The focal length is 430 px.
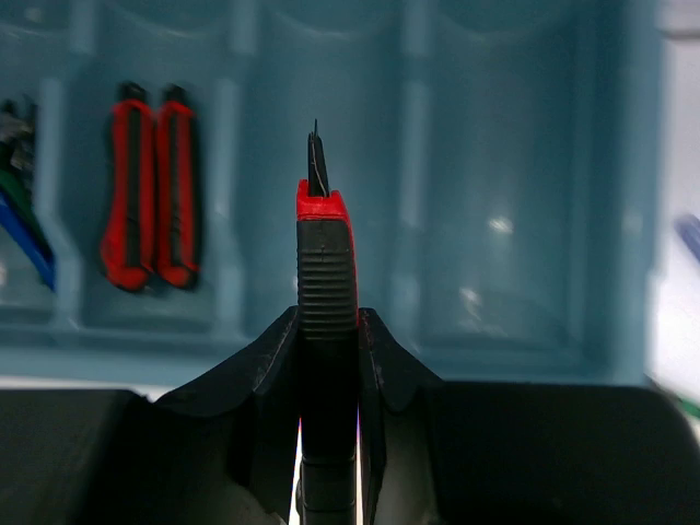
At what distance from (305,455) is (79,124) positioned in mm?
293

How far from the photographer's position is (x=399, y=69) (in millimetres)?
296

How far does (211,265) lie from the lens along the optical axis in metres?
0.33

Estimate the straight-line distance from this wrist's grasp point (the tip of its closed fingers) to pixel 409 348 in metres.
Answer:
0.15

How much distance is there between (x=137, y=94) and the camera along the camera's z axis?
0.32 meters

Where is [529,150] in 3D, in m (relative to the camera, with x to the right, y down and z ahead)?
(0.133, -0.086, 0.306)

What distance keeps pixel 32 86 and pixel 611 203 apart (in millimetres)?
426

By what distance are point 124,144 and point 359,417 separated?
0.949 feet

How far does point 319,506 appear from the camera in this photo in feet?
0.38

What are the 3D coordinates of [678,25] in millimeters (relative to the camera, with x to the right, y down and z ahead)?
(256, -187, 326)

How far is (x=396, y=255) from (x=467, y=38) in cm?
16.9

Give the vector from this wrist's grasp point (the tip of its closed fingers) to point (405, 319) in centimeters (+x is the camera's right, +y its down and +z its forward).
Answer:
(4.5, 1.7, 13.4)

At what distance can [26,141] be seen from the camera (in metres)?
0.32

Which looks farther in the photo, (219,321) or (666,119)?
(666,119)

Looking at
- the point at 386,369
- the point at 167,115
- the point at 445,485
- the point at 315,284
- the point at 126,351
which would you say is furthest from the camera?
the point at 167,115

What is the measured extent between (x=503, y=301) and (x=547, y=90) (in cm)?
15.2

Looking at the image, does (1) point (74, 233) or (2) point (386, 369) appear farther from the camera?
(1) point (74, 233)

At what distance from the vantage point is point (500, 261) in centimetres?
31.0

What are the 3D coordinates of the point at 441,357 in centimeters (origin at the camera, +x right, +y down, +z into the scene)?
(6.5, 6.0, 28.9)

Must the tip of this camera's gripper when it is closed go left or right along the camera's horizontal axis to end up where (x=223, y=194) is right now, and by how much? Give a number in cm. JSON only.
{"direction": "left", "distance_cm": 7.2}

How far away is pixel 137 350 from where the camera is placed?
280mm

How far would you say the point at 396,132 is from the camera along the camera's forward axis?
31.4cm

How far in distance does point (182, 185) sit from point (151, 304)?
9.9 centimetres

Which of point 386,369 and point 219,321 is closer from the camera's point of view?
point 386,369

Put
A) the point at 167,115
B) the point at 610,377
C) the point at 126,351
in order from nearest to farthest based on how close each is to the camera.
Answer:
the point at 610,377
the point at 126,351
the point at 167,115

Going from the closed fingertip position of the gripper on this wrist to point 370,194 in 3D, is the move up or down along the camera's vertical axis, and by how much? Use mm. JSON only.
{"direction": "up", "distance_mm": 72}

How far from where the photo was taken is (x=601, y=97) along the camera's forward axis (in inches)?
10.19
